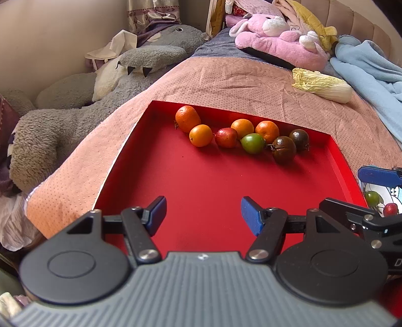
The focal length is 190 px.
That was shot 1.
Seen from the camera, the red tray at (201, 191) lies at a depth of 219 mm.
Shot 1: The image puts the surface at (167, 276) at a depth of 52 mm.
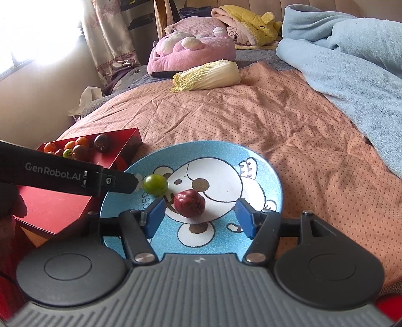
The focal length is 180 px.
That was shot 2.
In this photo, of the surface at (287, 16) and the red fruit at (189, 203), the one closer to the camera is the red fruit at (189, 203).
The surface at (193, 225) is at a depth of 192 mm.
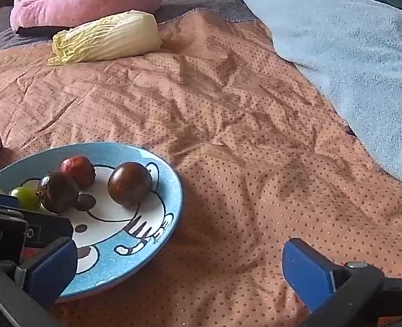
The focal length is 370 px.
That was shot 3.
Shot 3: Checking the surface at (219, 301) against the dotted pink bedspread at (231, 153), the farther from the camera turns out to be the dotted pink bedspread at (231, 153).
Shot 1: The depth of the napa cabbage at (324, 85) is 433 mm.
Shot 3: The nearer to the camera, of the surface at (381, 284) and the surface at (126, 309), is the surface at (381, 284).
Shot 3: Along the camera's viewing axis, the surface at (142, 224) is 304 mm out.
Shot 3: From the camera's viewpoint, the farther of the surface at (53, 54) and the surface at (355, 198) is the surface at (53, 54).
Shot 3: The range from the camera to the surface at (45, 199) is 303 mm.
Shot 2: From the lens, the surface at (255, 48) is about 1011 mm away.
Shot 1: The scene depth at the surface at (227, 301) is 42 mm.
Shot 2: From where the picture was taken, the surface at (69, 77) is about 1179 mm away.
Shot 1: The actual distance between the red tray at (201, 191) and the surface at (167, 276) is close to 168 mm.
